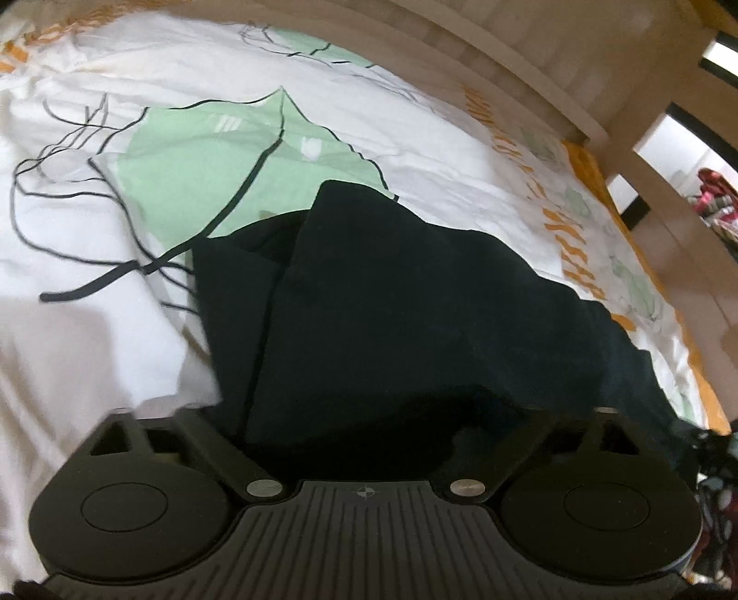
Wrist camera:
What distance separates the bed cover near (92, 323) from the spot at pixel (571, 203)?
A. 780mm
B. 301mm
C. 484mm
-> A
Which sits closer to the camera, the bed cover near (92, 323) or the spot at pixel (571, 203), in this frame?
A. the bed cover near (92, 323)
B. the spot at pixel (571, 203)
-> A
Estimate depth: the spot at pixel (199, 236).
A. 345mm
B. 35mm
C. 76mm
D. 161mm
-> D
